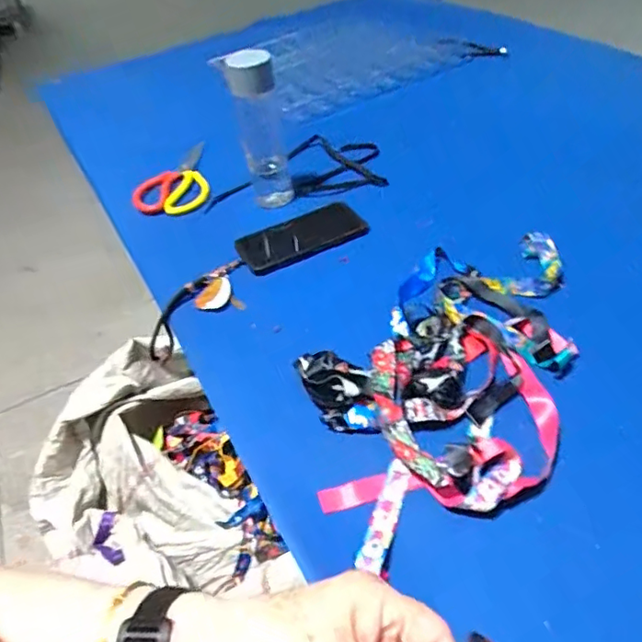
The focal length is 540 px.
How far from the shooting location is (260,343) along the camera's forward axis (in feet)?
2.271

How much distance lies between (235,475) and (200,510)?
0.291 ft

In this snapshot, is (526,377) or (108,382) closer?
(526,377)

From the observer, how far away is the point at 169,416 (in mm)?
1061

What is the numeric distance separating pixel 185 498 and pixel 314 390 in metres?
0.534

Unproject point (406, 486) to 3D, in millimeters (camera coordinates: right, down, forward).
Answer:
(71, 138, 452)

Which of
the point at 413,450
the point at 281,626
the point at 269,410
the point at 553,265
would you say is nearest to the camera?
the point at 281,626

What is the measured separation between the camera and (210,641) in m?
0.291

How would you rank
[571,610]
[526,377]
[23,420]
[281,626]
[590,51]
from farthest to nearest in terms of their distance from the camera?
[23,420], [590,51], [571,610], [526,377], [281,626]

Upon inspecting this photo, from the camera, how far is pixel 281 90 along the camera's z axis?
1024mm

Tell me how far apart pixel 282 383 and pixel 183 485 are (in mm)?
345

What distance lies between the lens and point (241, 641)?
28.5 centimetres

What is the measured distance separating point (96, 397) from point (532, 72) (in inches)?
41.76

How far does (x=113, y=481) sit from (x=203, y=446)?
16.4 centimetres

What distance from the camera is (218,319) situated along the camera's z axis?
2.148 feet

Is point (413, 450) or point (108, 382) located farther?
point (108, 382)

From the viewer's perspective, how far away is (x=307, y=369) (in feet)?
1.710

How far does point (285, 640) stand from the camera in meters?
0.284

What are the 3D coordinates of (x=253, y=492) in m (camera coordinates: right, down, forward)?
(-0.113, 0.287, 0.904)

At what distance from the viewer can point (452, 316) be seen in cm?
56.9

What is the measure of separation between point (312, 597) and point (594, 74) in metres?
1.175

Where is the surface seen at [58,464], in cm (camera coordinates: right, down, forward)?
(-45.4, 24.7, 93.3)
